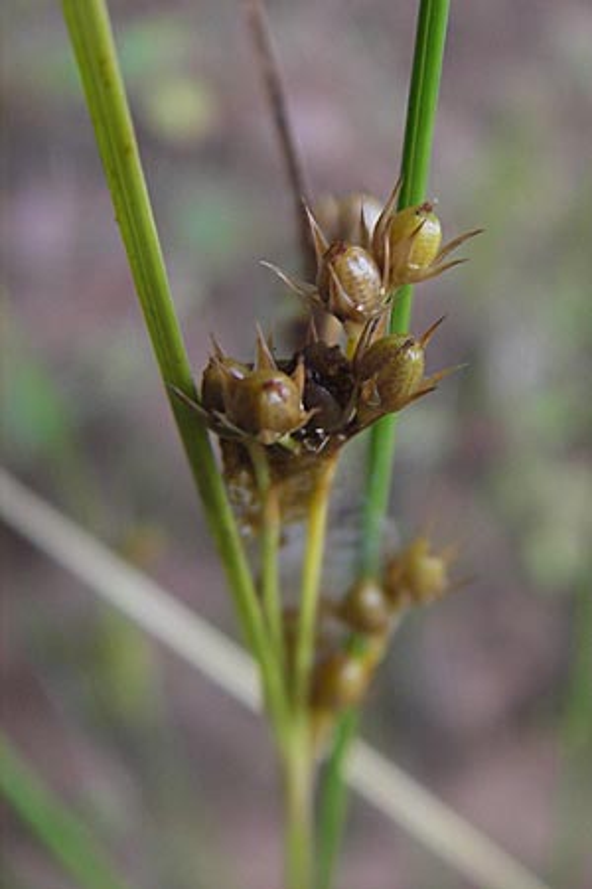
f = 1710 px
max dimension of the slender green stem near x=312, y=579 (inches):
0.4
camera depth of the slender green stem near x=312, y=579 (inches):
3.0
